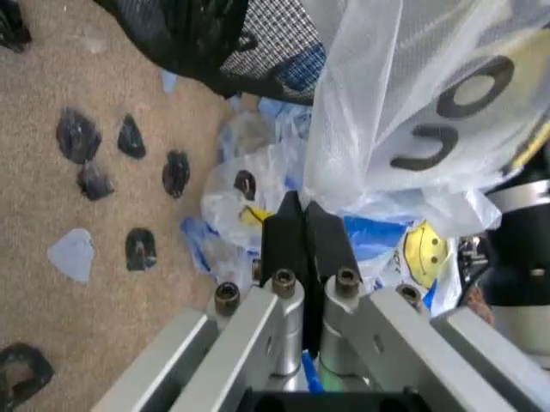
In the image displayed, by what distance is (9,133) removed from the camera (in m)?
0.355

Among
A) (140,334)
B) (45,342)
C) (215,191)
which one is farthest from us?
(215,191)

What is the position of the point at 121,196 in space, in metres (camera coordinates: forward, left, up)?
(0.475, 0.264, 0.020)

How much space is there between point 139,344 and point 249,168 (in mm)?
357

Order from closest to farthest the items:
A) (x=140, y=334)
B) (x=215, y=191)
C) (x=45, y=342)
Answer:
(x=45, y=342), (x=140, y=334), (x=215, y=191)

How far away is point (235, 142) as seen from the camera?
73.5cm

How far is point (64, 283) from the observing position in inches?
15.14

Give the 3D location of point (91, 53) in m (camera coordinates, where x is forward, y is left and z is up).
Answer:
(0.456, 0.305, 0.198)

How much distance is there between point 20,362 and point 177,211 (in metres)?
0.300

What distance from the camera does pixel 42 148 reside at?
0.384 m

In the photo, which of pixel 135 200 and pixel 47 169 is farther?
pixel 135 200

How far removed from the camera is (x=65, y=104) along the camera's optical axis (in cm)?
41.5

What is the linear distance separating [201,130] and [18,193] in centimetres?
37.5

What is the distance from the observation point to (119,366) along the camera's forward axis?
1.424ft

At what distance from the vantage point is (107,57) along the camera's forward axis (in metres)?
0.480

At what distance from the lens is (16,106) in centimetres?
36.4

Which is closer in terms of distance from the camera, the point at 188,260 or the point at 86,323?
the point at 86,323

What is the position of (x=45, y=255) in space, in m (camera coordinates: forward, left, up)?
(0.371, 0.310, -0.043)

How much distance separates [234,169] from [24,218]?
0.385 m

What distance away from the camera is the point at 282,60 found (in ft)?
2.145

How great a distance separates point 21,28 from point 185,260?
0.367 meters

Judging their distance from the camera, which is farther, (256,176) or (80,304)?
(256,176)

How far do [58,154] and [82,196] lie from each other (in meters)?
0.054
